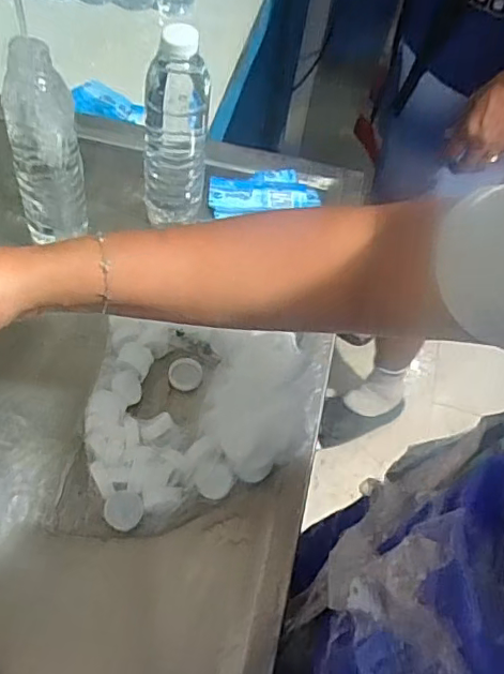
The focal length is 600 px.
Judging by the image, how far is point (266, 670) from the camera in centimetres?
42.4

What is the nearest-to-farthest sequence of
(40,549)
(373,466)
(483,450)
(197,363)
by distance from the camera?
1. (483,450)
2. (40,549)
3. (197,363)
4. (373,466)

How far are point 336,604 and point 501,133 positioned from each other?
28.02 inches

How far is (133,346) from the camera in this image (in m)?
0.544

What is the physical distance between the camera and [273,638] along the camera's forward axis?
439 mm

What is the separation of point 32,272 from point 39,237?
29.4 cm

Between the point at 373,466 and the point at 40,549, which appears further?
the point at 373,466

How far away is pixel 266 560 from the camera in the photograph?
48.2 centimetres

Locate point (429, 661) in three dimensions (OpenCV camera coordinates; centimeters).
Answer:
(6.3, 11.8, 21.3)

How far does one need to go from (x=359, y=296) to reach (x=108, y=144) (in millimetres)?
477

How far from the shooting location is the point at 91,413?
1.652ft

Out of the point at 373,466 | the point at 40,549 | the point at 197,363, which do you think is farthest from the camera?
the point at 373,466

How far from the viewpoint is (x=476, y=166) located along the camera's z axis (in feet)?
2.857

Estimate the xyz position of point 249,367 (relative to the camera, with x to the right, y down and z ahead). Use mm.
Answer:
(-5, 30, 532)

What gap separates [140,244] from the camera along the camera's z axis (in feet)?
1.185

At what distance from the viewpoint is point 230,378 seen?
535 mm

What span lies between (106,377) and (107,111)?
43.9 centimetres

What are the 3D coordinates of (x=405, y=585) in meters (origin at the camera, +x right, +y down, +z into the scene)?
(0.059, 0.099, 0.233)

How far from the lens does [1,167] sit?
2.205 ft

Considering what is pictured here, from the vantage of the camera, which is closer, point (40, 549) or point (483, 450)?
point (483, 450)

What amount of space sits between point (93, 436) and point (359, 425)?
1108 millimetres

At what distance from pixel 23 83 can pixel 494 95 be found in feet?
1.991
